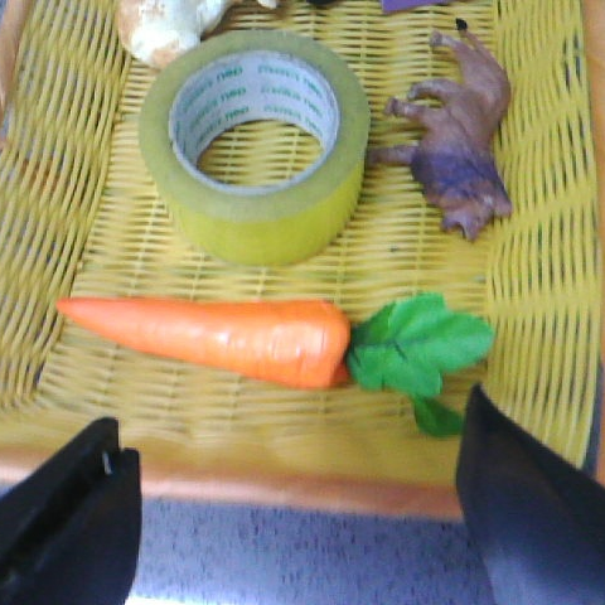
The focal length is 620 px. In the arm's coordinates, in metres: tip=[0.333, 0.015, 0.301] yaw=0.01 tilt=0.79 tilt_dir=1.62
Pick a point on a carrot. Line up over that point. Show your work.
Carrot: at (290, 343)
Where the gripper would land: (311, 512)
Gap right in the image ≈ -0.006 m
Gap up in the image ≈ 0.068 m
Image right, in the arm's axes = (cos(yaw), sin(yaw)) = (cos(0.01), sin(0.01)) = (1.000, 0.010)
Image up, in the arm's axes = (-sin(yaw), cos(yaw)) = (-0.010, 1.000)
Move = gap right * image right + gap up * image up = -0.006 * (1.000, 0.010) + 0.068 * (-0.010, 1.000) = (-0.007, 0.068) m
Goal = tip + move = (0.333, 0.015) + (-0.007, 0.068) = (0.326, 0.083) m
Distance to move = sqrt((-0.007)^2 + 0.068^2) = 0.068 m
Lined up before moving (within 0.02 m)? 0.068 >= 0.02, so no
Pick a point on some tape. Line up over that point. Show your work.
Tape: at (242, 76)
Where the gripper would land: (311, 512)
Gap right in the image ≈ -0.028 m
Gap up in the image ≈ 0.215 m
Image right, in the arm's axes = (cos(yaw), sin(yaw)) = (cos(0.01), sin(0.01)) = (1.000, 0.010)
Image up, in the arm's axes = (-sin(yaw), cos(yaw)) = (-0.010, 1.000)
Move = gap right * image right + gap up * image up = -0.028 * (1.000, 0.010) + 0.215 * (-0.010, 1.000) = (-0.030, 0.215) m
Goal = tip + move = (0.333, 0.015) + (-0.030, 0.215) = (0.303, 0.230) m
Distance to move = sqrt((-0.030)^2 + 0.215^2) = 0.217 m
Lined up before moving (within 0.02 m)? 0.217 >= 0.02, so no
